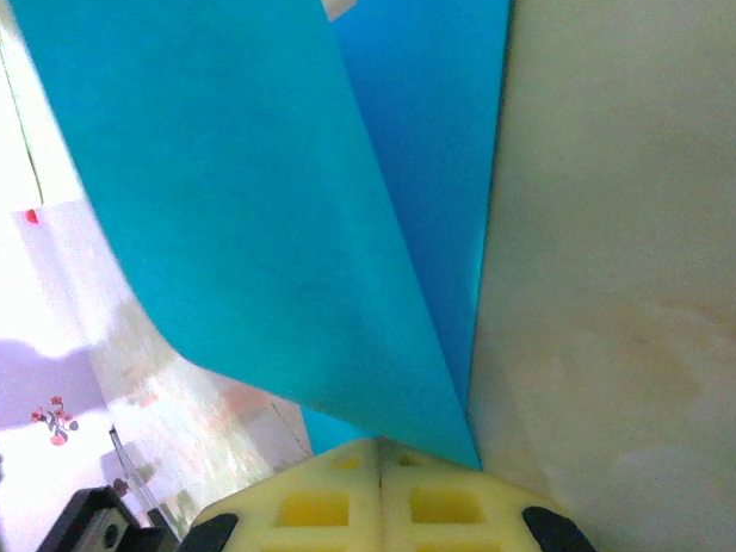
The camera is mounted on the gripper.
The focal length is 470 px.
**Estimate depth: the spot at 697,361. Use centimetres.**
4.6 centimeters

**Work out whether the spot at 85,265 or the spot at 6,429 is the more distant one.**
the spot at 6,429

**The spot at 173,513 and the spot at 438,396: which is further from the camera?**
the spot at 173,513

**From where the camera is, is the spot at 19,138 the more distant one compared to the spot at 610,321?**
yes

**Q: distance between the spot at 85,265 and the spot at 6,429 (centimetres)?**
41.2 centimeters

